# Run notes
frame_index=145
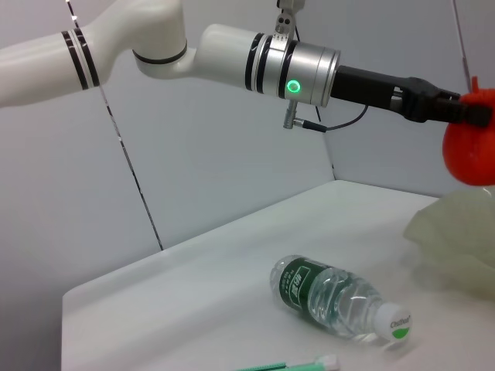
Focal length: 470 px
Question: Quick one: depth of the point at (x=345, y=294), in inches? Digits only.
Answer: 18.0

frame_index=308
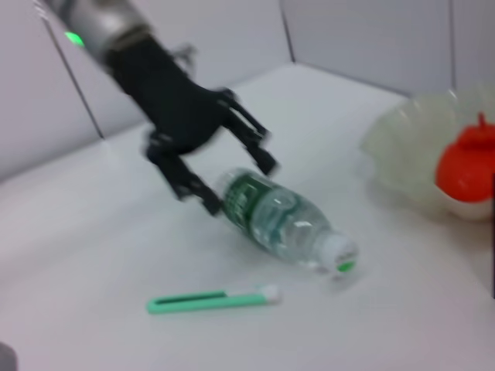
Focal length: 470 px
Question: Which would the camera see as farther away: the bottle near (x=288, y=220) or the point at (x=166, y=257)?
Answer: point at (x=166, y=257)

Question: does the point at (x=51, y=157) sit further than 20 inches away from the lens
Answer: yes

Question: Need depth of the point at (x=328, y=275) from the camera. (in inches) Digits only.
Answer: 16.7

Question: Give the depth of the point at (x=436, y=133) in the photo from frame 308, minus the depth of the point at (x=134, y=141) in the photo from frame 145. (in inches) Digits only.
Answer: -14.4

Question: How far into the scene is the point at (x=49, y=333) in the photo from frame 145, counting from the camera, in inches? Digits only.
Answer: 35.1

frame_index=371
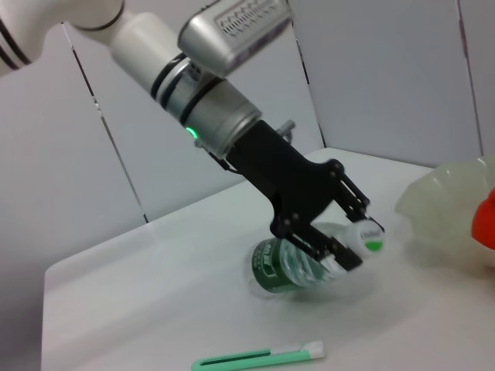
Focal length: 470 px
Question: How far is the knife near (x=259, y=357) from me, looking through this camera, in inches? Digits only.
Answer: 16.9

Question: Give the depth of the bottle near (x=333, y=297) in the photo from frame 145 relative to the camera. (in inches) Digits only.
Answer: 18.3

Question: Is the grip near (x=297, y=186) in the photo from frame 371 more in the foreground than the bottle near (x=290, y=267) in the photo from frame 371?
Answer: yes

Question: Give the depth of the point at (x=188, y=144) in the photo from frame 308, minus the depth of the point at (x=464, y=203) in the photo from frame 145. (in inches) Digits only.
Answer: -7.7

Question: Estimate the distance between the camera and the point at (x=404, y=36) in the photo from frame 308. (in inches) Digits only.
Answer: 25.5

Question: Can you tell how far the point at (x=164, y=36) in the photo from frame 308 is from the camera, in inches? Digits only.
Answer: 33.2

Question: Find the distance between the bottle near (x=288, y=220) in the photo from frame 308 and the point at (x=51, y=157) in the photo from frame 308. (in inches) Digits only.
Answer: 23.0

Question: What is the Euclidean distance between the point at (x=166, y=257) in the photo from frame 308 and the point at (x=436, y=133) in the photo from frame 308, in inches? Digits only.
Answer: 13.1

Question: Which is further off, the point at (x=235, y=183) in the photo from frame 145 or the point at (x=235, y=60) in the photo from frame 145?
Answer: point at (x=235, y=183) in the photo from frame 145

